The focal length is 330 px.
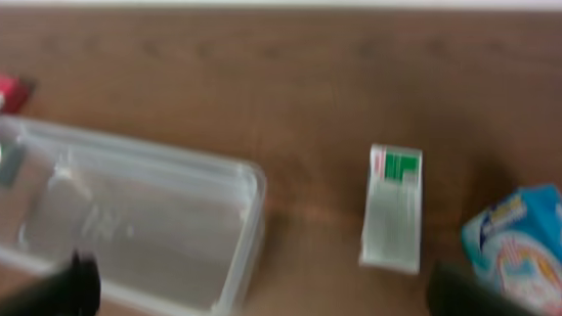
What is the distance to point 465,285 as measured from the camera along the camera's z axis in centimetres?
8.0

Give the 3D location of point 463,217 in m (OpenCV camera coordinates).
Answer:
(0.184, 0.060, 0.344)

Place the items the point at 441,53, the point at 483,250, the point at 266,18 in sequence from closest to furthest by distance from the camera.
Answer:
the point at 483,250
the point at 441,53
the point at 266,18

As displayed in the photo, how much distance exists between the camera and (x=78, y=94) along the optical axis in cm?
47.2

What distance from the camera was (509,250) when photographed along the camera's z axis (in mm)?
267

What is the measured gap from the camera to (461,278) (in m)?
0.082

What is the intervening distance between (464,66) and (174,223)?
0.404 metres

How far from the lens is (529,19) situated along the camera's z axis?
0.461 metres

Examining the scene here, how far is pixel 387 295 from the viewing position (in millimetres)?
315

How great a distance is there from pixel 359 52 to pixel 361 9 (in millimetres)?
86

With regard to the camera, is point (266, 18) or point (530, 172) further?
point (266, 18)

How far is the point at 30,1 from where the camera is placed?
0.594m

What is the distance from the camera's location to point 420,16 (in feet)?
1.581

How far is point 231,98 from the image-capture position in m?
0.442

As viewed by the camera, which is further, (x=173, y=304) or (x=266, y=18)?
(x=266, y=18)

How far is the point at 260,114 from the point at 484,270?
288mm

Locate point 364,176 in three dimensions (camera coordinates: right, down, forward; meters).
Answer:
(0.092, 0.021, 0.374)

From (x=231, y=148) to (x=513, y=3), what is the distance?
1.419ft

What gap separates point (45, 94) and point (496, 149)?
0.606 m

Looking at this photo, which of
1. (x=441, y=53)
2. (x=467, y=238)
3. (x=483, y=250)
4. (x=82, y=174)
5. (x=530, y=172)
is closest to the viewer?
(x=483, y=250)

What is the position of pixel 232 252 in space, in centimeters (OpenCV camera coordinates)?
(-5.1, 9.9, 34.5)

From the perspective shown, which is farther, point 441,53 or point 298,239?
point 441,53

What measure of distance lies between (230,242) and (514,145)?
0.327 m
